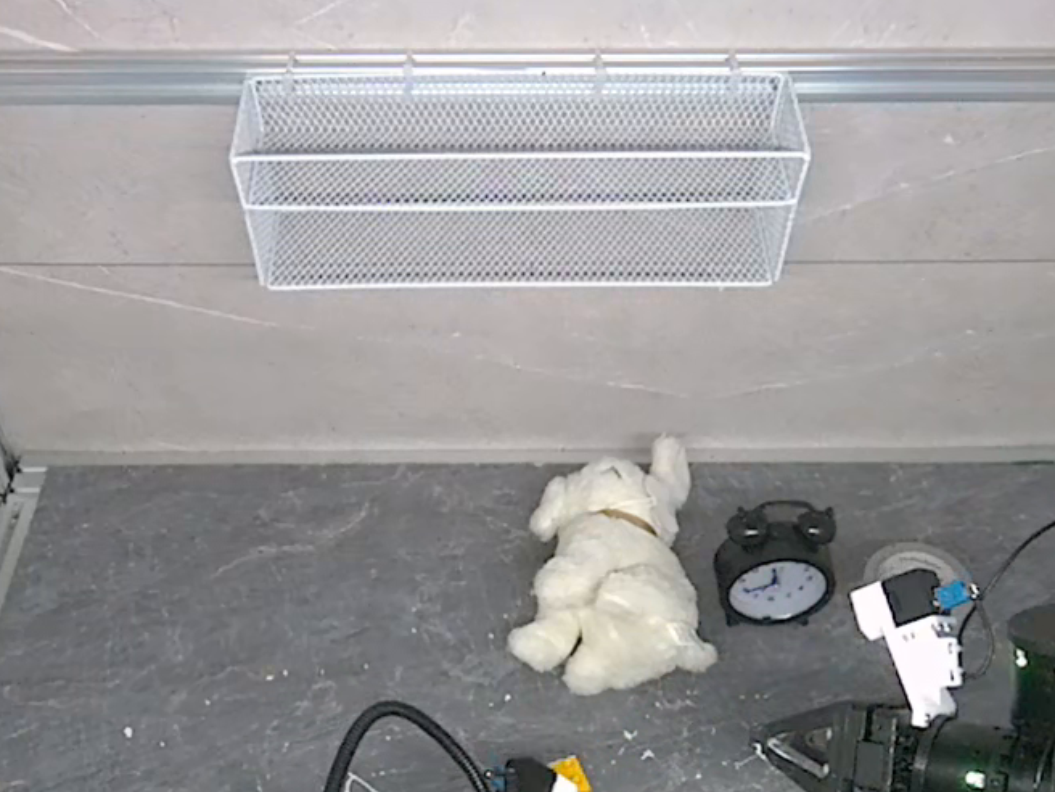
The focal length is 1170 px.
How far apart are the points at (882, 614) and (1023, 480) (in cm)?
61.3
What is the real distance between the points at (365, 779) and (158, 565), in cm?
32.2
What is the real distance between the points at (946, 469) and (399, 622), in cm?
60.1
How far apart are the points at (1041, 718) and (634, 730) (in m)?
0.448
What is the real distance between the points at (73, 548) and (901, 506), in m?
0.835
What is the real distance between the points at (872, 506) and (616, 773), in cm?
41.7
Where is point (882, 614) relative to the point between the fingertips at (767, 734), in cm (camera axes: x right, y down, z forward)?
5.7, -8.1, -5.3
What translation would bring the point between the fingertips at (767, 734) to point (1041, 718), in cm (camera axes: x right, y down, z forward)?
11.0, -3.0, -14.5
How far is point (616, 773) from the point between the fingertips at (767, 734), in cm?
25.9
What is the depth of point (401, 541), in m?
1.165
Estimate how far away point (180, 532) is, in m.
1.180
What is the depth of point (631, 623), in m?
0.991
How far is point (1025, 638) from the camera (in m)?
0.612
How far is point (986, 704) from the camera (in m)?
1.042
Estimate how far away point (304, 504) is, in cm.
119.9
